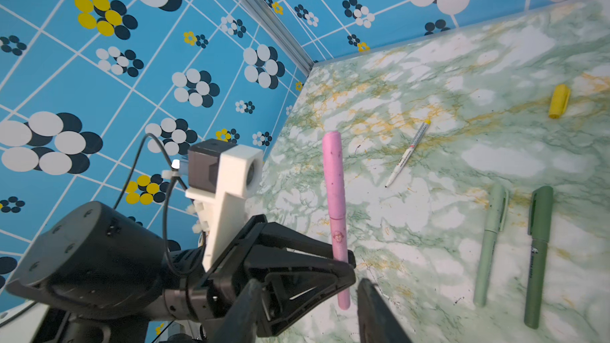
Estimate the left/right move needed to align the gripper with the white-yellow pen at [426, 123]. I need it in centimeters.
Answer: 20.6 cm right
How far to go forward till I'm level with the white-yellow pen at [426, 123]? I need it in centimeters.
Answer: 30.6 cm
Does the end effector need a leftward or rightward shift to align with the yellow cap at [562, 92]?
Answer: right
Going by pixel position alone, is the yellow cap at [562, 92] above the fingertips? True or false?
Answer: true
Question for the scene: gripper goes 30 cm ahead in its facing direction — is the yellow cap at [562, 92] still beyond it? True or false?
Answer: false
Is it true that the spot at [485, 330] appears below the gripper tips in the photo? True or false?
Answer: true
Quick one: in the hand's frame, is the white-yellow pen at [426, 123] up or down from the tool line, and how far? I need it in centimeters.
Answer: 2.8 cm down
